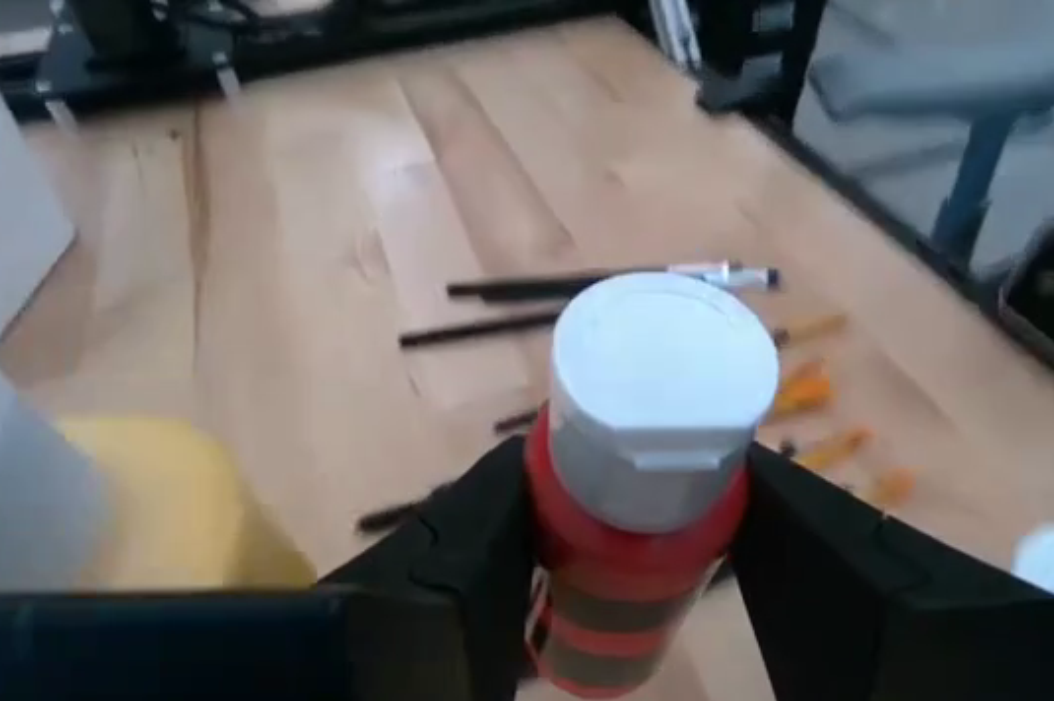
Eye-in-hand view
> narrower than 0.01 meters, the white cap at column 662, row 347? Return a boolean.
false
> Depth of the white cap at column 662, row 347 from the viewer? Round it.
Its depth is about 0.07 meters.
